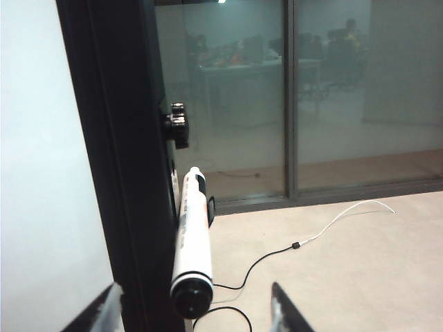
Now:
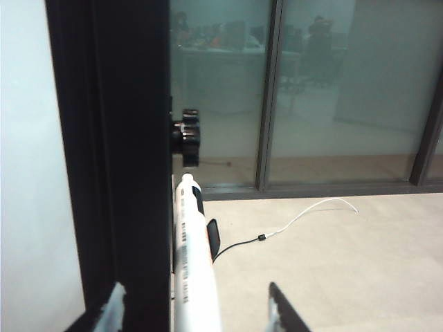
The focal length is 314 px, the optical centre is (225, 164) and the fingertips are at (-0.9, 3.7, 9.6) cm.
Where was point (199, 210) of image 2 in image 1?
[200, 190]
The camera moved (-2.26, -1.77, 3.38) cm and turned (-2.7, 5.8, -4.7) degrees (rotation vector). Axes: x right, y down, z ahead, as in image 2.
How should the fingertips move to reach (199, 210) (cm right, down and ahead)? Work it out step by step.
Same point in image 1: (200, 190)
Lens distortion: small
Without the rotation = (200, 190) rotated by (2.7, -5.8, 4.7) degrees = (166, 172)
Shift in y = 172 − 210 = -38 px
Pixels from centre = 172 − 164 = 8 px
Depth = (focal length × move down − pixels from centre × move ahead) ÷ shift = (314 × (-1.77) − 8 × 3.38) ÷ (-38) = (-555.78 − 27.04) ÷ (-38) = -582.82 ÷ (-38) = 15.3 cm
Right of the camera = (x − centre x) × depth ÷ focal length = (199 − 225) × 15.3 ÷ 314 = -1.3 cm
Down from the camera = (y − centre y) × depth ÷ focal length = (210 − 164) × 15.3 ÷ 314 = 2.2 cm
Offset = (right, down, depth) − fingertips = (-1.3, 2.2, 15.3) − (-0.9, 3.7, 9.6) = (-0.4, -1.5, 5.7) cm
Between the fingers? no
